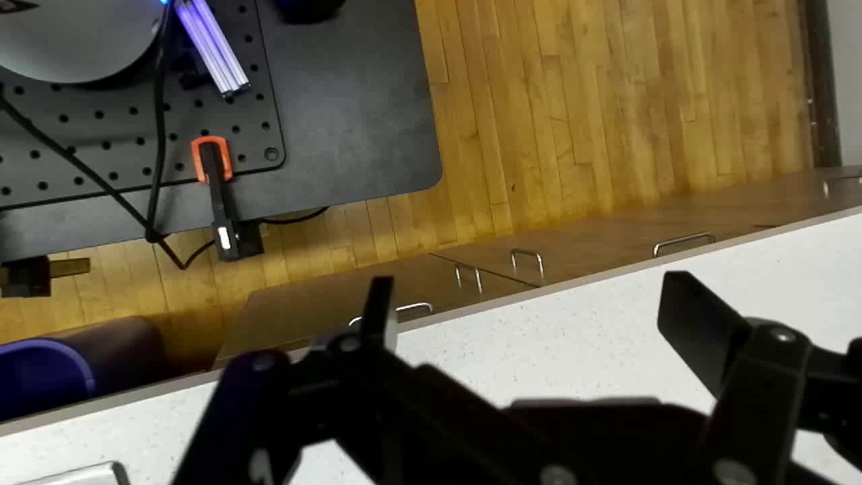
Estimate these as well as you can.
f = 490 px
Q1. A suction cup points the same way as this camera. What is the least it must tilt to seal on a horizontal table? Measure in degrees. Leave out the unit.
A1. 14

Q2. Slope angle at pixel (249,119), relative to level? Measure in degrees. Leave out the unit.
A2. 1

